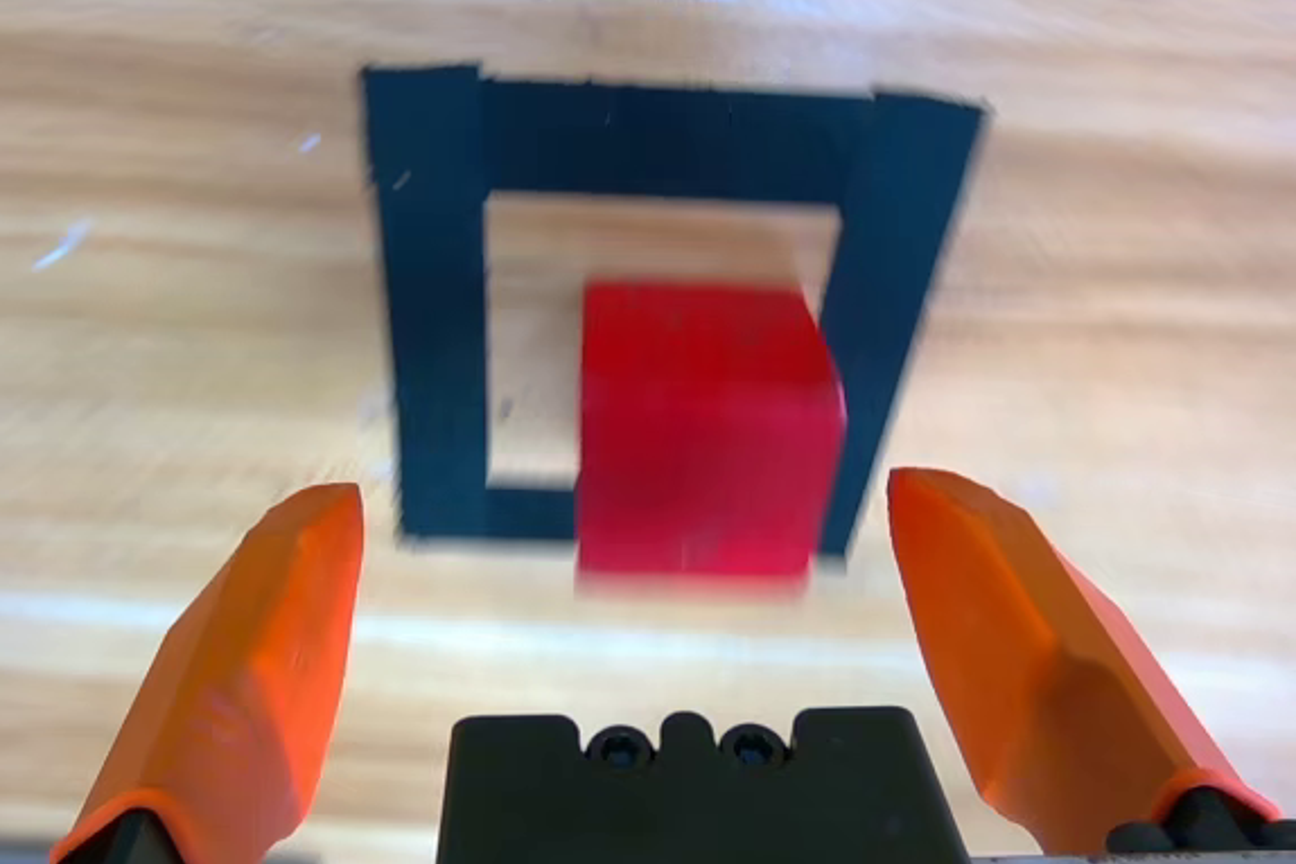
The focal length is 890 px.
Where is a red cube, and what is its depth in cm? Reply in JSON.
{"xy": [712, 398], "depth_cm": 13.2}
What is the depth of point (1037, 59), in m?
0.139
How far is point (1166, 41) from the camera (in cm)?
13.6
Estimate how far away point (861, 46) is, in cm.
13.9
